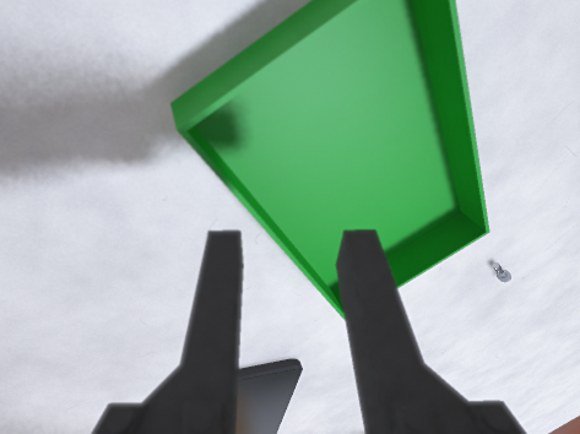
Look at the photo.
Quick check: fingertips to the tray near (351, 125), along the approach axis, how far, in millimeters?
66 millimeters
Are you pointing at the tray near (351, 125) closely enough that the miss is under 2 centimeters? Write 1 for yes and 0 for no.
0
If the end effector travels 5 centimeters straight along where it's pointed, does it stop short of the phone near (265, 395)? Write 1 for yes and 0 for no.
0
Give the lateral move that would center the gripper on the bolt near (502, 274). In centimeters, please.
right: 17.4 centimeters
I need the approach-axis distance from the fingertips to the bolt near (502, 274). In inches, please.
3.3 inches
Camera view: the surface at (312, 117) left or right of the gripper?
right
